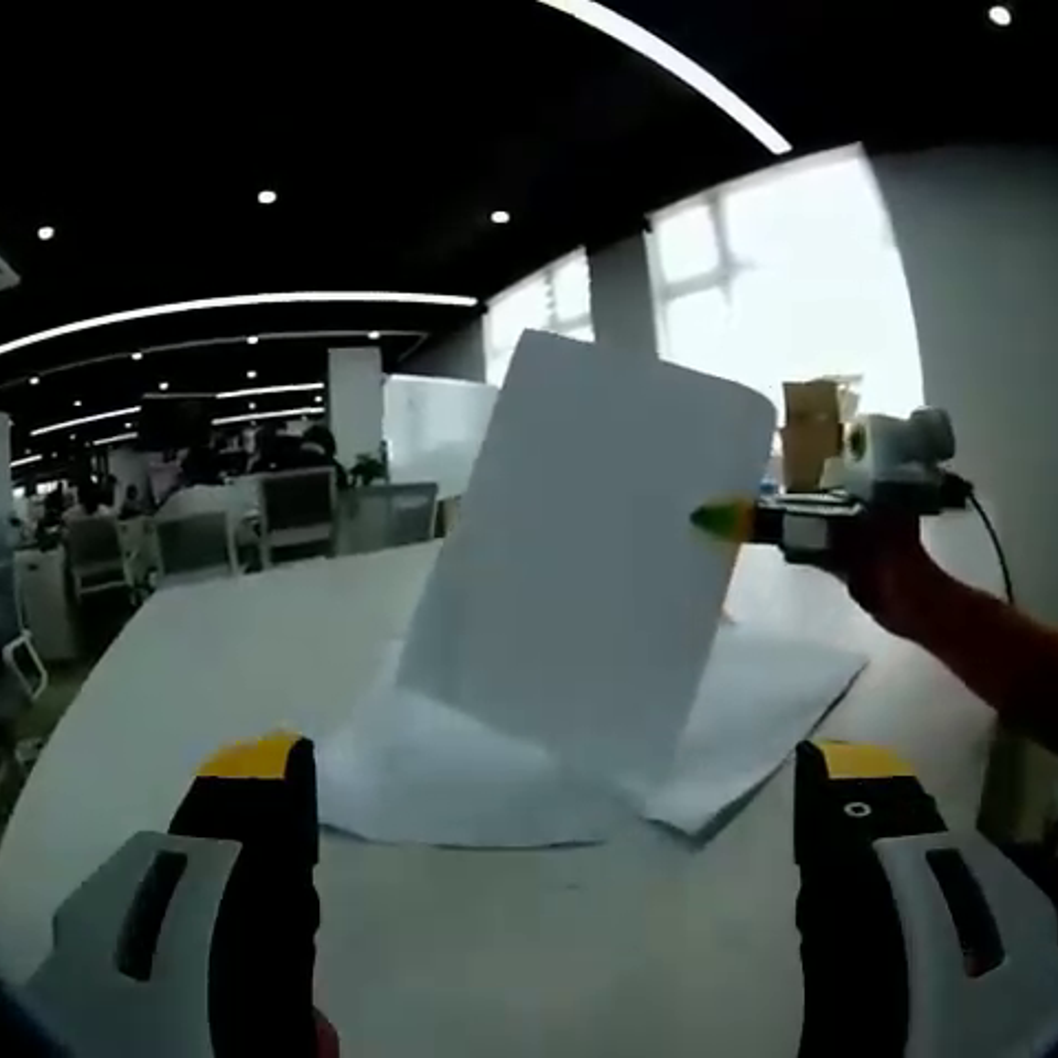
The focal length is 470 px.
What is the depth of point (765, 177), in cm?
198.7
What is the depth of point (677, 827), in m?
0.218
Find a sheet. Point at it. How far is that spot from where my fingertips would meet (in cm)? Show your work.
Where the fingertips would meet: at (537, 709), depth: about 12.4 cm
Sheet: at (576, 589), depth: about 33.2 cm
Ahead = object depth - fingertip depth = 33.2 - 12.4 = 20.8 cm
Right of the fingertips: about 2.4 cm
Down from the fingertips: about -0.8 cm
Distance = sqrt(ahead^2 + right^2 + down^2) = sqrt(20.8^2 + 2.4^2 + (-0.8)^2) = 21.0 cm
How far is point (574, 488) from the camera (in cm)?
33.8
